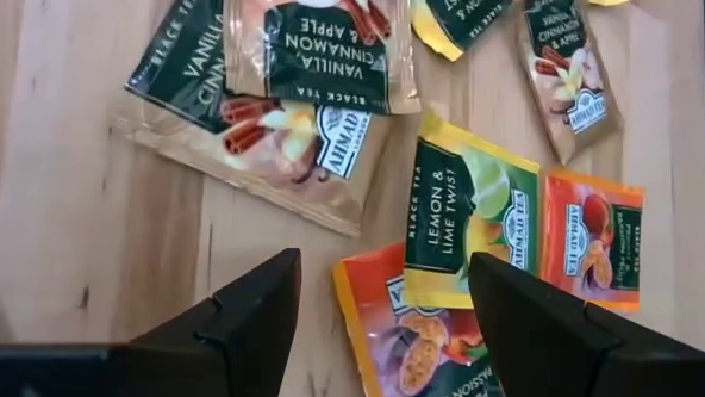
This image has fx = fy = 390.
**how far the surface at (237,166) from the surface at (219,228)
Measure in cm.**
1.8 cm.

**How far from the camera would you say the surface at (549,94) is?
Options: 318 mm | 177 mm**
177 mm

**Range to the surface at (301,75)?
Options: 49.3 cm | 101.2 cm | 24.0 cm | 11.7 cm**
11.7 cm

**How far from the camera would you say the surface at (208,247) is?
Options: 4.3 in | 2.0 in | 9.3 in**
4.3 in

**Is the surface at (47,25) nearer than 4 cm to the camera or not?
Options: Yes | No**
No

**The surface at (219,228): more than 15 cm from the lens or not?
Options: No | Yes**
No

